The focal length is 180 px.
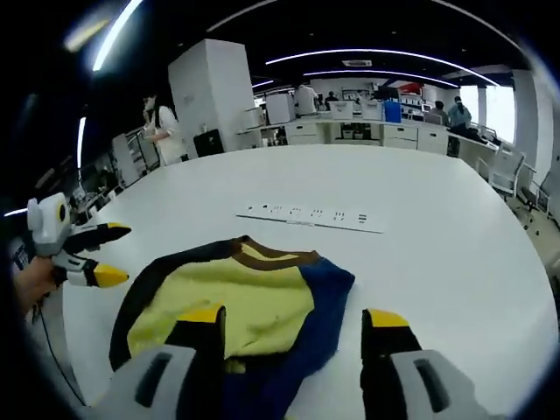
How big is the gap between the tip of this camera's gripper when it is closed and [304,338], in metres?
0.049

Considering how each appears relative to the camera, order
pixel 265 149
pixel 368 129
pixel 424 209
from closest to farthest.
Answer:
pixel 424 209 → pixel 265 149 → pixel 368 129

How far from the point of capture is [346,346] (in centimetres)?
14.9

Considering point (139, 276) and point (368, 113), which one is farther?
point (368, 113)

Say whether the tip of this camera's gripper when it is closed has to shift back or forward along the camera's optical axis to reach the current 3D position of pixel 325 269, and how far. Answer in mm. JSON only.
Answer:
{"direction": "forward", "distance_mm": 88}

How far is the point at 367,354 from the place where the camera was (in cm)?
6.6

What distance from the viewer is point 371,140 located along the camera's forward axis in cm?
372.0

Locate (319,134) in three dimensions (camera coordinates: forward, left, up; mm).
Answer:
(2032, -366, 1091)

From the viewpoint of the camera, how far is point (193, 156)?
2627 millimetres

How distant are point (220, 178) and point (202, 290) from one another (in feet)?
1.650

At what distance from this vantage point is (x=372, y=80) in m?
4.247

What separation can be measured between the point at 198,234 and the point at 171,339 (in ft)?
1.050

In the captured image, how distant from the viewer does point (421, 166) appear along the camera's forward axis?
486mm

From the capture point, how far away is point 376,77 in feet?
13.458

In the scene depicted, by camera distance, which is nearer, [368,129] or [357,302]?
[357,302]

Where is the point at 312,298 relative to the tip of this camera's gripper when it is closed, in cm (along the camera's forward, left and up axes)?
(6.8, -1.5, -2.9)

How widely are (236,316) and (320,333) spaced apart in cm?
9.9

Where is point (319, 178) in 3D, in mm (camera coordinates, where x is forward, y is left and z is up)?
(484, -81, 124)

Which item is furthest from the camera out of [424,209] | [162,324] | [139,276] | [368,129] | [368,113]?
[368,129]

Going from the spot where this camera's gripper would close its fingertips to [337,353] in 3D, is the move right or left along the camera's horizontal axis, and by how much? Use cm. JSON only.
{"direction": "right", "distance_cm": 3.5}

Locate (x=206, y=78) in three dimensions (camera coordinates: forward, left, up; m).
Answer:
(1.809, 1.190, 2.078)

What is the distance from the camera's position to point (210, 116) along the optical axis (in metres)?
2.177

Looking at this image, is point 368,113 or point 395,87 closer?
point 368,113

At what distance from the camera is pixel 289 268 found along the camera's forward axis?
0.737 ft

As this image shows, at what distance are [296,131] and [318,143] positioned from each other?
0.295 metres

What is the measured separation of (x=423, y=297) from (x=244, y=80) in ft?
11.480

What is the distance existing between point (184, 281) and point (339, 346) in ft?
0.774
